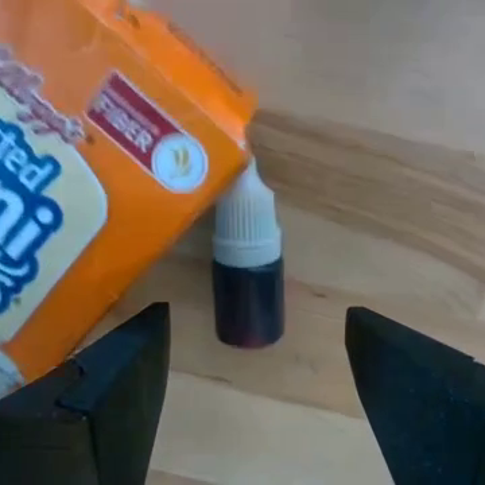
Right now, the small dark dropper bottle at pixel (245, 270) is 15 mm from the gripper tips.
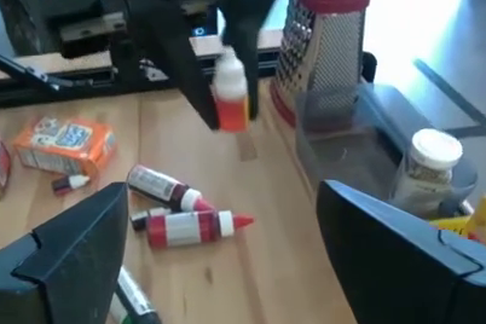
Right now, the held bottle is 109 mm from the gripper tips.
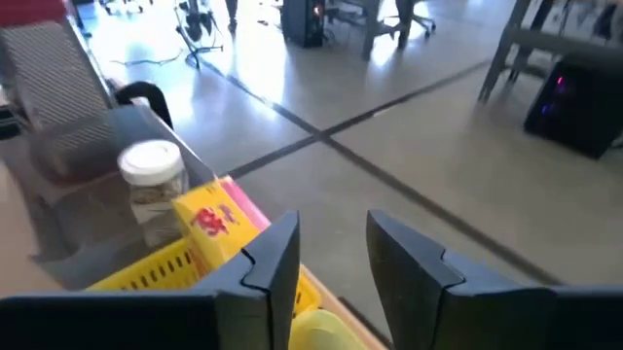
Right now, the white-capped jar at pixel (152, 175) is 184 mm from the gripper tips.
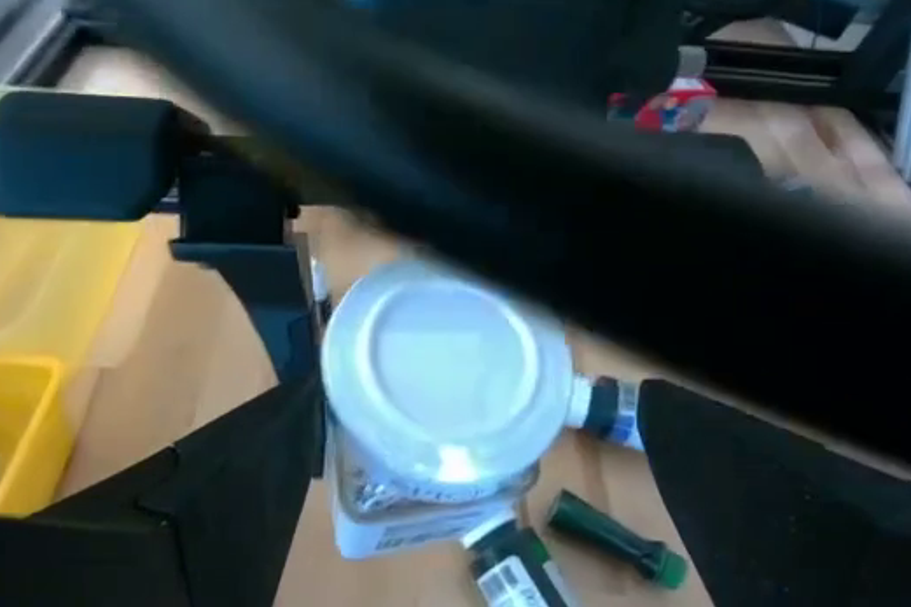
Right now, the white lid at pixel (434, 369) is 18 mm from the gripper tips.
